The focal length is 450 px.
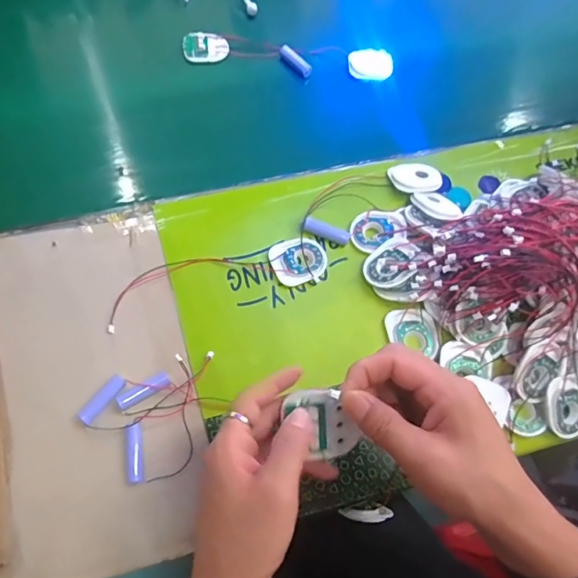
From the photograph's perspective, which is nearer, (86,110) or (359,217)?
(359,217)

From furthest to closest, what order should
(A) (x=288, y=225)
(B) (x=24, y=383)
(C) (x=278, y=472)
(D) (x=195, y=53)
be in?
(D) (x=195, y=53) → (A) (x=288, y=225) → (B) (x=24, y=383) → (C) (x=278, y=472)

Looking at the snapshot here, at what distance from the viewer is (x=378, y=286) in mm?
464

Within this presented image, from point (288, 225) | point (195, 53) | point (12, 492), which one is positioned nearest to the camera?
point (12, 492)

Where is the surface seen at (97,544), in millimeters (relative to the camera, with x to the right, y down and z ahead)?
(-156, 208, 330)

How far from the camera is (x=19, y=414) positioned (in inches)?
14.34

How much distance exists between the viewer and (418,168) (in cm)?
54.9

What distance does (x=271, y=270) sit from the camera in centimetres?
46.5

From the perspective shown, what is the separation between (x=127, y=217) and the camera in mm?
474

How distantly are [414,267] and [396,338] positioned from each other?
71mm

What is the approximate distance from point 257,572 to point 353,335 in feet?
0.85

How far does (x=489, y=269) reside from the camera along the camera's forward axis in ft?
1.38

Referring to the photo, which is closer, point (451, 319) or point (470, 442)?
point (470, 442)

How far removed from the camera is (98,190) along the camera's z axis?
1.07 meters

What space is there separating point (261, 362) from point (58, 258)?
0.751 ft

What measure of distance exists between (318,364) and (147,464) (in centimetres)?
18.7

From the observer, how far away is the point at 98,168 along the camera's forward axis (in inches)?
41.29

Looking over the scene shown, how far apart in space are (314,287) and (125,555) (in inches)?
11.83

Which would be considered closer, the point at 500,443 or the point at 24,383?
the point at 500,443

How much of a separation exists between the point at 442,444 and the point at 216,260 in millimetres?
288

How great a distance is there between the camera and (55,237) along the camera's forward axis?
44.6 cm

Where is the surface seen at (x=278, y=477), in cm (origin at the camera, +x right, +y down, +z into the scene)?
(-0.7, 11.3, 25.5)

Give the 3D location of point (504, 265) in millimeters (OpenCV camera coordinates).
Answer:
(188, -18, 418)
